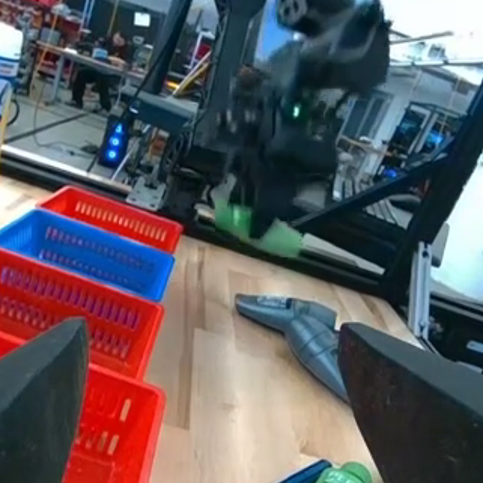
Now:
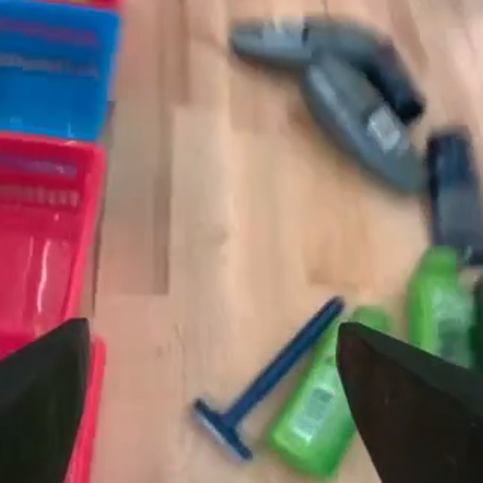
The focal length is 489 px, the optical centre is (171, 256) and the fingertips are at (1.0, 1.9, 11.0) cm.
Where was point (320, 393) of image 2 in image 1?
out of view
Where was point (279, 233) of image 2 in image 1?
[273, 412]
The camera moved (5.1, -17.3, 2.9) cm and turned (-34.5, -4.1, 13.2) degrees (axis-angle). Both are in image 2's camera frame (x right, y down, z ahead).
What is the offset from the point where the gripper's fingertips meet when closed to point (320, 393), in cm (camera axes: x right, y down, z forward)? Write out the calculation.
Same point in image 1: out of view, so can't triangulate
Depth ≈ 25.0 cm
Right of the camera = (x - centre x) · depth / focal length = (320 - 171) · 25.0 / 489 = 7.6 cm
Down from the camera = (y - centre y) · depth / focal length = (393 - 256) · 25.0 / 489 = 7.0 cm
Offset = (right, down, depth) - fingertips = (7.6, 7.0, 25.0) - (1.0, 1.9, 11.0) = (6.6, 5.1, 14.0) cm
Between the fingers? no
